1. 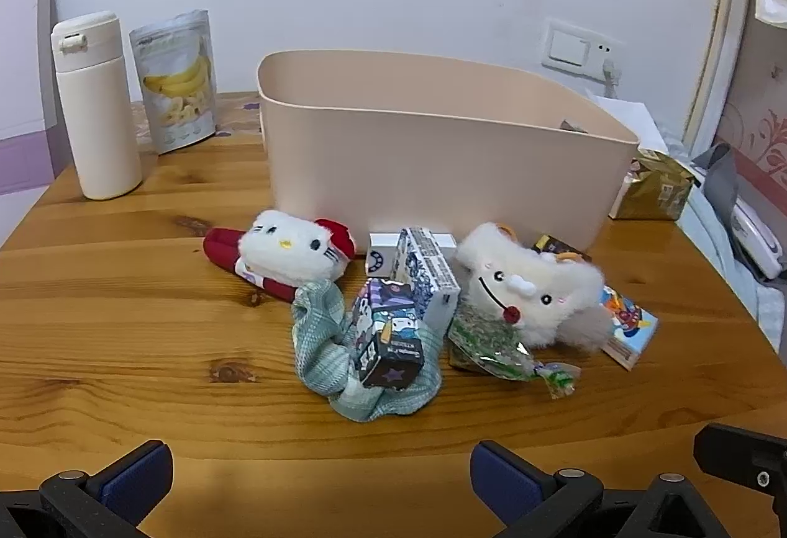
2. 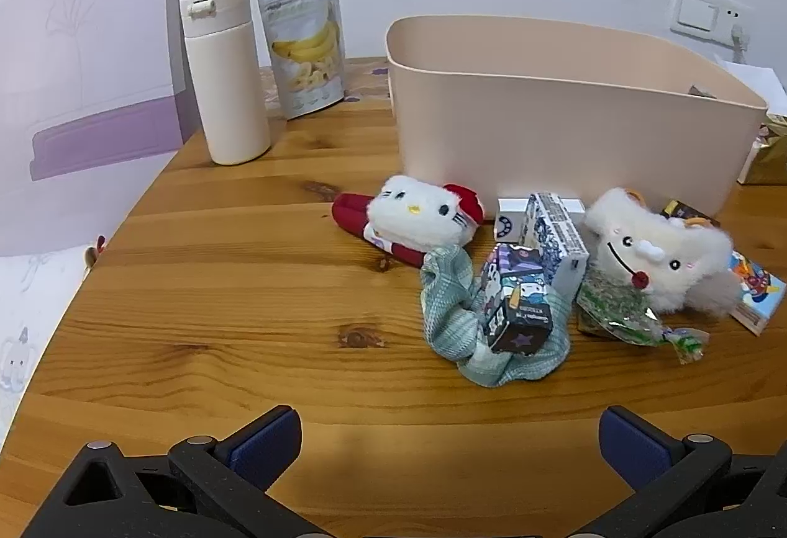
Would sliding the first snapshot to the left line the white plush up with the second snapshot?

no

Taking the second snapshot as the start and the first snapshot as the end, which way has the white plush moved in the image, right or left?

left

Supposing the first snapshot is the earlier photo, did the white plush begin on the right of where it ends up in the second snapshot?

no

